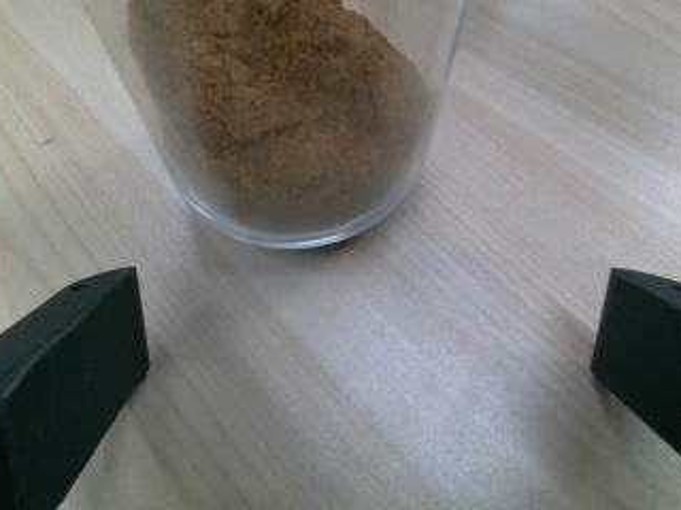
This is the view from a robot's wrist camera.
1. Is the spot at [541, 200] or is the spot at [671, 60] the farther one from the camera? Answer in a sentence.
In this photo, of the spot at [541, 200] and the spot at [671, 60], the more distant one is the spot at [671, 60].
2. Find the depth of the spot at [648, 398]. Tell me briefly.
The depth of the spot at [648, 398] is 79 millimeters.
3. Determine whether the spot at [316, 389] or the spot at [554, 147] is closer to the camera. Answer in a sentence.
Weighing the spot at [316, 389] against the spot at [554, 147] for camera distance, the nearer is the spot at [316, 389].
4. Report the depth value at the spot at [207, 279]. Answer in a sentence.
The distance from the camera to the spot at [207, 279] is 132 millimeters.
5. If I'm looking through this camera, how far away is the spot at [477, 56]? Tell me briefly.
The spot at [477, 56] is at a depth of 171 millimeters.
